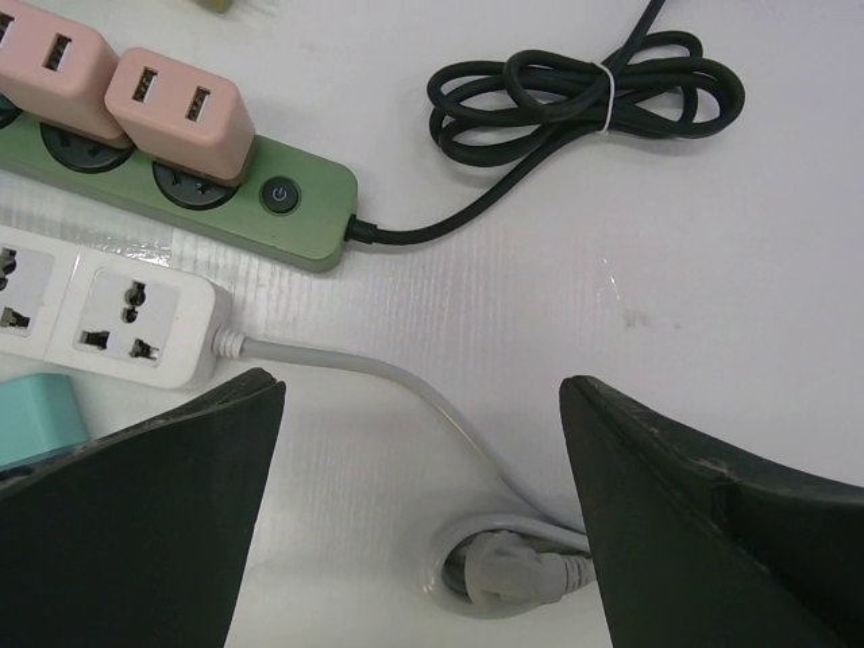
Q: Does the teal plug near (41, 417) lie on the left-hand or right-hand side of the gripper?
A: left
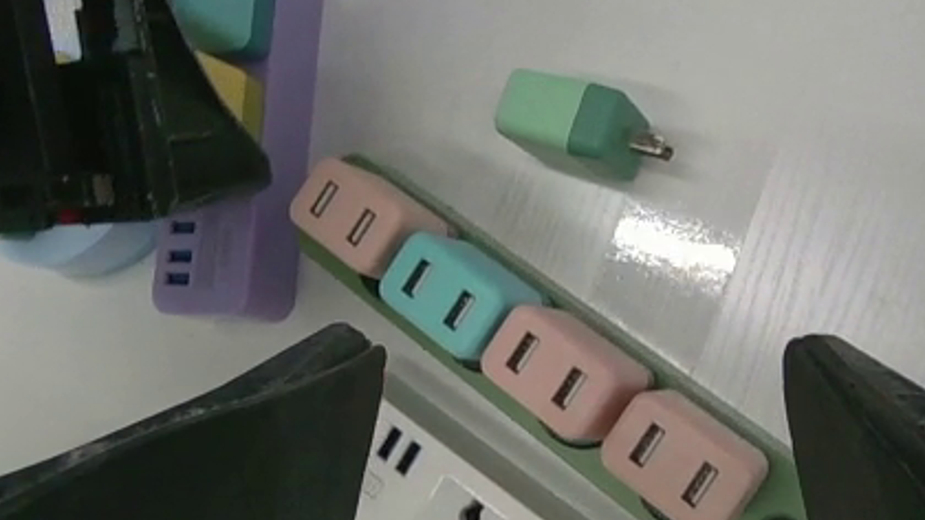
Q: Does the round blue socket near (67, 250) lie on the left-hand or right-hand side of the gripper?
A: left
